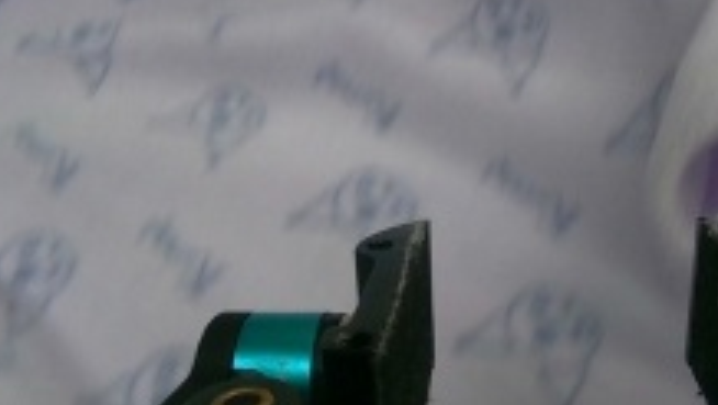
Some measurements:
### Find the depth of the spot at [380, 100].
Maybe 199 millimetres.

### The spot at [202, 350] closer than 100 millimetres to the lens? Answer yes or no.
Yes.

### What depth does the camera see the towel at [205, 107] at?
Maybe 209 millimetres.

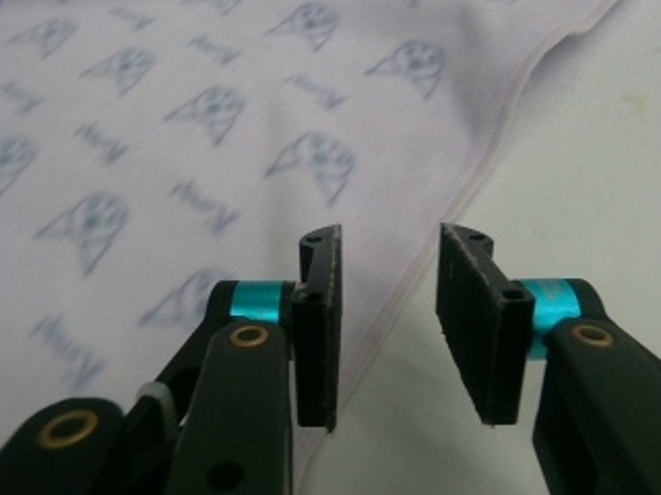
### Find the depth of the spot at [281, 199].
Maybe 147 millimetres.

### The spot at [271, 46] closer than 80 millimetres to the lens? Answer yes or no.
No.

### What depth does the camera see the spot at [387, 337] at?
Maybe 119 millimetres.

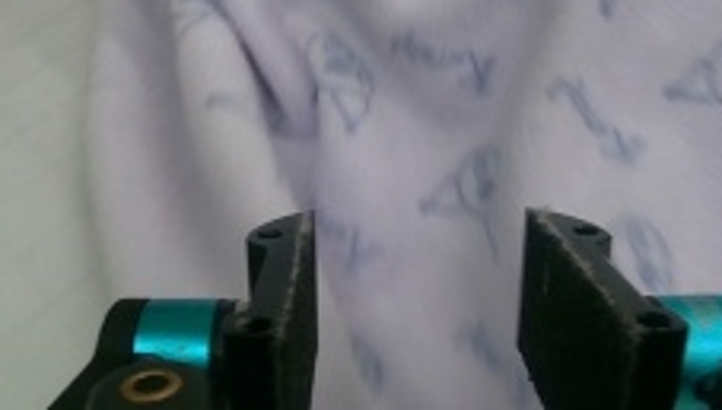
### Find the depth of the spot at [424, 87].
Maybe 199 millimetres.

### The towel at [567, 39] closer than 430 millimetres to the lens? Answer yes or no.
Yes.

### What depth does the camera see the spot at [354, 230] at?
Maybe 172 millimetres.

